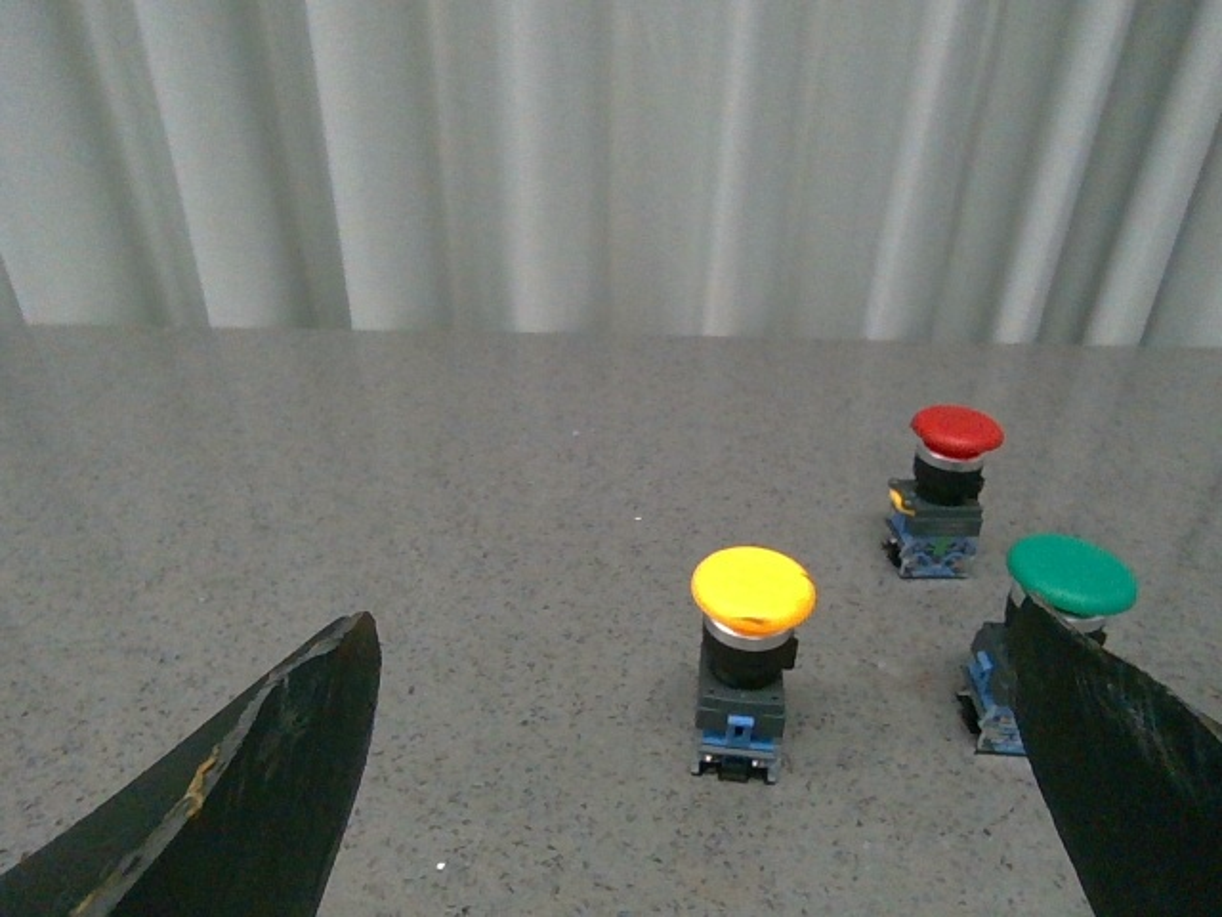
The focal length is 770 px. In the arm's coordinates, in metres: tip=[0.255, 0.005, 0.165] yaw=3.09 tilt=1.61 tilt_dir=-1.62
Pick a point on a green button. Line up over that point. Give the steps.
Green button: pixel (1074, 574)
Where the gripper would land: below the picture
Offset right in the picture: about 0.143 m
Offset up in the picture: about 0.121 m
Picture right, in the arm's axes = (cos(yaw), sin(yaw)) = (cos(3.09), sin(3.09)) = (-0.999, 0.052)
Picture up, in the arm's axes = (-sin(yaw), cos(yaw)) = (-0.052, -0.999)
Move = offset right * picture right + offset up * picture up = 0.143 * (-0.999, 0.052) + 0.121 * (-0.052, -0.999) = (-0.149, -0.113) m
New position = tip + move = (0.255, 0.005) + (-0.149, -0.113) = (0.106, -0.108) m
Length of the move = sqrt((-0.149)^2 + (-0.113)^2) = 0.187 m
Already lined up (within 0.02 m)? 0.187 >= 0.02, so no
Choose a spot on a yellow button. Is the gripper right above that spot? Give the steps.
Yellow button: pixel (751, 652)
Where the gripper would land: below the picture
Offset right in the picture: about 0.036 m
Offset up in the picture: about 0.102 m
Picture right, in the arm's axes = (cos(yaw), sin(yaw)) = (cos(3.09), sin(3.09)) = (-0.999, 0.052)
Picture up, in the arm's axes = (-sin(yaw), cos(yaw)) = (-0.052, -0.999)
Move = offset right * picture right + offset up * picture up = 0.036 * (-0.999, 0.052) + 0.102 * (-0.052, -0.999) = (-0.041, -0.100) m
New position = tip + move = (0.255, 0.005) + (-0.041, -0.100) = (0.214, -0.095) m
Length of the move = sqrt((-0.041)^2 + (-0.100)^2) = 0.108 m
Lined up (within 0.02 m)? 0.108 >= 0.02, so no
